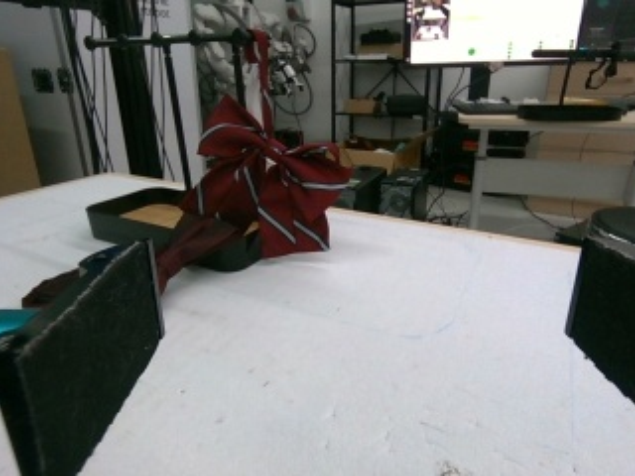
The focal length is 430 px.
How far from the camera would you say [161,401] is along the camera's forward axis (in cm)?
22.7

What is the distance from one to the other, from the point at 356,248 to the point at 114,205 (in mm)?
270

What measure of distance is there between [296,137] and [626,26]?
224.4 cm

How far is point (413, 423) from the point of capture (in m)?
0.211

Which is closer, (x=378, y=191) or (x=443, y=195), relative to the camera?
(x=378, y=191)

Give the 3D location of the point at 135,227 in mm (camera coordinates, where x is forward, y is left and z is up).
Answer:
(399, 169, 10)

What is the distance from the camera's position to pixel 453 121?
105.68 inches

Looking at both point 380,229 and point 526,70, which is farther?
point 526,70

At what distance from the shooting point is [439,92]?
3016mm

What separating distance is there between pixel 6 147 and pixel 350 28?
2430mm

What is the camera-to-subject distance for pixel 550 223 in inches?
90.37

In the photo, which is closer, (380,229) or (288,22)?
(380,229)

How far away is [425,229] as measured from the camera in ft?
1.485

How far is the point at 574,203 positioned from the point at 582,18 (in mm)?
1108

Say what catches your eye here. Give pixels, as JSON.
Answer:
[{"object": "bow tie", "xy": [268, 189]}]

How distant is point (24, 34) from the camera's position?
1.915 metres

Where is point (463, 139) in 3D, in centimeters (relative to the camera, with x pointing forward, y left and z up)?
(270.3, -91.8, 61.8)

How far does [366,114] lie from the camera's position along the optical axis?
122.76 inches
